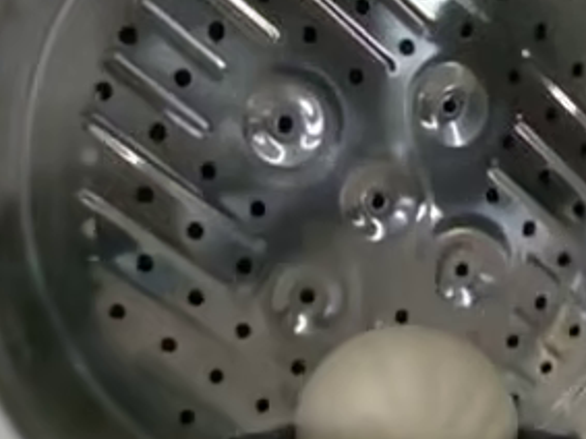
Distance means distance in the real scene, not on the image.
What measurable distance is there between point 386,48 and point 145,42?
9.5 centimetres

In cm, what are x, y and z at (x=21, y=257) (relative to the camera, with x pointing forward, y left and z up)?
(24.7, 9.3, -1.4)

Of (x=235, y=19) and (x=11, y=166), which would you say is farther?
(x=235, y=19)

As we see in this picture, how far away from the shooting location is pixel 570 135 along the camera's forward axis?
304mm

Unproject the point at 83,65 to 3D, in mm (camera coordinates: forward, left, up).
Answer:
(266, 75, 56)

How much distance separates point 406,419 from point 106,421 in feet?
0.376

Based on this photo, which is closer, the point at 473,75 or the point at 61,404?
the point at 61,404

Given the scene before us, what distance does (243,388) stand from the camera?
29.2 centimetres

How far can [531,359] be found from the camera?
304mm

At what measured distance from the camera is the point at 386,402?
238 mm

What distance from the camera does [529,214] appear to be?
0.994 ft

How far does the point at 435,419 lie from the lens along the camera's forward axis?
23.5 centimetres

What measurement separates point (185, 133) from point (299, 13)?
0.066 meters

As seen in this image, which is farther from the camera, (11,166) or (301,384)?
(301,384)

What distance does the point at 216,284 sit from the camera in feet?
0.937

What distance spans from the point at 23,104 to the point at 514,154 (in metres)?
0.197

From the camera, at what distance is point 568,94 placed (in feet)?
0.988

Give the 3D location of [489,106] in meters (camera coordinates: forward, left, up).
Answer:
(0.295, -0.087, 0.049)

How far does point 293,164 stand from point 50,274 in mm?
101

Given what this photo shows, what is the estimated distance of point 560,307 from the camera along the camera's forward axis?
30.6 centimetres

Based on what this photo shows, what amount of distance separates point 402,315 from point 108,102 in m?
0.149
